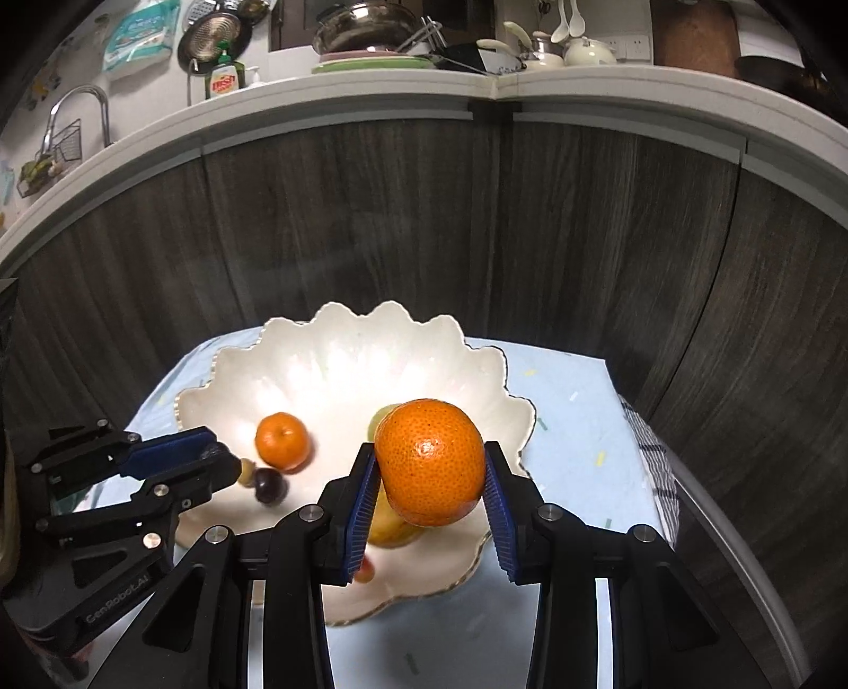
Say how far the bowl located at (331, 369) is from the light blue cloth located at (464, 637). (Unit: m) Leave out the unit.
0.263
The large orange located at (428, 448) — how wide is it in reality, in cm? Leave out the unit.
3.4
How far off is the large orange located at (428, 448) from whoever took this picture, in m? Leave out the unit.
0.095
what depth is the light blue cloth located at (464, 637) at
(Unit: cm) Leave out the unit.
15.1
